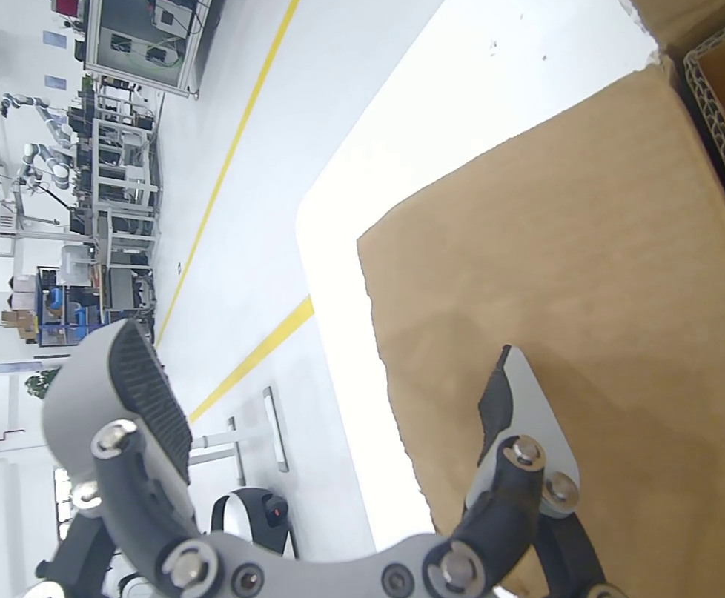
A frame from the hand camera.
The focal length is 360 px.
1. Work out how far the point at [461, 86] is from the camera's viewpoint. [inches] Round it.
14
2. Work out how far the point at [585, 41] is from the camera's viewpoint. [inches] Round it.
11
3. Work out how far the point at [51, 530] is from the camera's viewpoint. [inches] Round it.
167
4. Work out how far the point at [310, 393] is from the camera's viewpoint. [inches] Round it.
64
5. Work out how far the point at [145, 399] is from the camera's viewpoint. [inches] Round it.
3
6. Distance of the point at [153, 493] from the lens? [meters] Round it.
0.07
